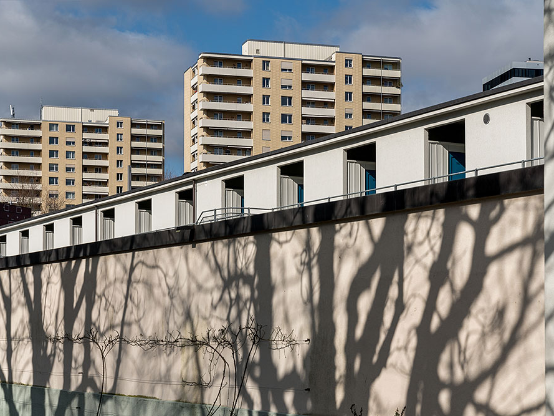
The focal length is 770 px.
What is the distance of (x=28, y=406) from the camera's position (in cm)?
1619

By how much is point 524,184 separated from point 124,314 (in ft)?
27.6

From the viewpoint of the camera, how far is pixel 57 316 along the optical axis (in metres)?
15.6

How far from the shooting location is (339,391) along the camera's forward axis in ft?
30.2

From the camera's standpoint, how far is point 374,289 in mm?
8825

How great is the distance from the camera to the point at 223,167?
22239 millimetres

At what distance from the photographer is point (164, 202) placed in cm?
2493

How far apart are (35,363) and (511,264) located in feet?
39.4

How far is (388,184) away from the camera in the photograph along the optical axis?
1668cm

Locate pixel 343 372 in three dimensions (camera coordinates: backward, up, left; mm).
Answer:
(-9177, -1946, -792)

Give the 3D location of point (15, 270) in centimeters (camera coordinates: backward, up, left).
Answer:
(-1772, -143, 598)

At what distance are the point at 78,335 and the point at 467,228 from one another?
9.40 meters

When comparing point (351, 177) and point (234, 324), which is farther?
point (351, 177)

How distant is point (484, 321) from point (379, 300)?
1.57 meters

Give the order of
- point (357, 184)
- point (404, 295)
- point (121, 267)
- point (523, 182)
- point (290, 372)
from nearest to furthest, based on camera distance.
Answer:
point (523, 182)
point (404, 295)
point (290, 372)
point (121, 267)
point (357, 184)

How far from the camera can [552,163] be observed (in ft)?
17.9

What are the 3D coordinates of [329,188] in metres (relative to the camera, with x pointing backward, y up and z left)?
(-18.45, 0.48, -1.25)

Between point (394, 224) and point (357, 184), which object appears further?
point (357, 184)

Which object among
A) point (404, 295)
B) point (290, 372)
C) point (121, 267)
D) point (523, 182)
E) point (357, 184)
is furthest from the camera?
point (357, 184)

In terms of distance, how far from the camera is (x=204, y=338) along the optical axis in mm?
11636

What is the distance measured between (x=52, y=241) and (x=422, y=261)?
2699 centimetres

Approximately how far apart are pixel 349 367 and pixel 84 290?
7.32 m
